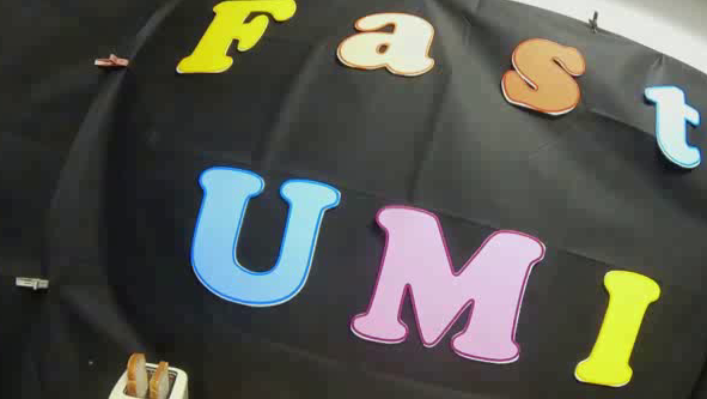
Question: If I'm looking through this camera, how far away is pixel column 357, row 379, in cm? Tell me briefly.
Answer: The distance between the lens and pixel column 357, row 379 is 69.9 centimeters.

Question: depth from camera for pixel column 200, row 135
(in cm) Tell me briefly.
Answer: Relative to the camera, pixel column 200, row 135 sits at a depth of 87.2 centimeters.

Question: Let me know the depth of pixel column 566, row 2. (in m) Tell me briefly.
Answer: The distance from the camera to pixel column 566, row 2 is 0.864 meters.

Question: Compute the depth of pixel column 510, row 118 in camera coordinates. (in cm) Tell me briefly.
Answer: The distance between the lens and pixel column 510, row 118 is 77.5 centimeters.

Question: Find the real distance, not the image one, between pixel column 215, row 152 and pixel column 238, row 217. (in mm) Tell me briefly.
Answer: As the crow flies, pixel column 215, row 152 to pixel column 238, row 217 is 185 millimeters.

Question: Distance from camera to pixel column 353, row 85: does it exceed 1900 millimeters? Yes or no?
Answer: No

